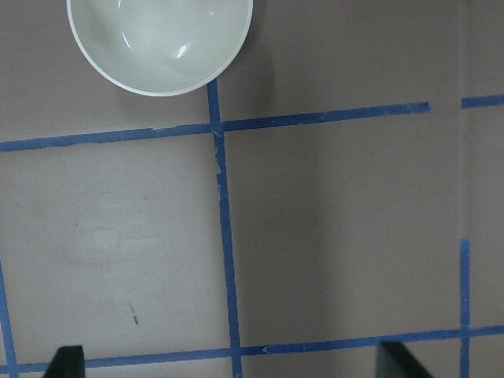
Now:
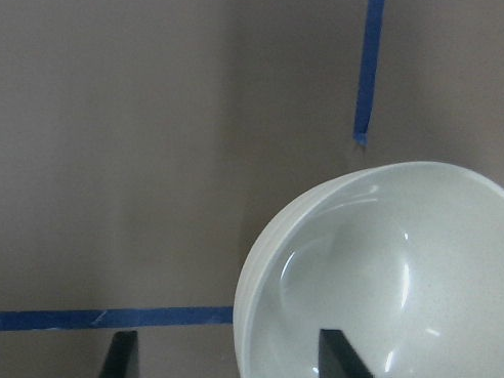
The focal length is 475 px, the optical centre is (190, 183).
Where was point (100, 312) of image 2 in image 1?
[323, 113]
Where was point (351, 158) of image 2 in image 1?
[460, 6]
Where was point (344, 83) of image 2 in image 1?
out of view
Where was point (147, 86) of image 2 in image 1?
out of view
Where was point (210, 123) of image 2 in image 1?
[372, 0]
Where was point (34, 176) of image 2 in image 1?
[283, 44]
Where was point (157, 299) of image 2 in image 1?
[353, 103]
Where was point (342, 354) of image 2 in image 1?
on the gripper
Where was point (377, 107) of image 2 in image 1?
out of view
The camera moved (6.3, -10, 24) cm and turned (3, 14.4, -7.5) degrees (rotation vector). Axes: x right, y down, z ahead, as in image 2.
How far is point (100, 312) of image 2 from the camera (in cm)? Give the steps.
Match in image 1: (323, 113)
Lens distortion: small
Without the rotation = (323, 113) rotated by (-3, -14.4, 7.5) degrees = (206, 150)
Shift in y = 150 - 312 = -162 px
Pixels from centre = 150 - 183 = -33 px
Depth = (focal length · move down - pixels from centre · move ahead) / shift = (475 · (-10) - (-33) · 24) / (-162) = (-4750 - (-792)) / (-162) = -3958 / (-162) = 24.4 cm
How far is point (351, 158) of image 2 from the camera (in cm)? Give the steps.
Match in image 1: (460, 6)
Lens distortion: small
Without the rotation = (460, 6) rotated by (-3, -14.4, 7.5) degrees = (333, 75)
Shift in y = 75 - 158 = -83 px
Pixels from centre = 75 - 183 = -108 px
Depth = (focal length · move down - pixels from centre · move ahead) / shift = (475 · (-10) - (-108) · 24) / (-83) = (-4750 - (-2592)) / (-83) = -2158 / (-83) = 26.0 cm
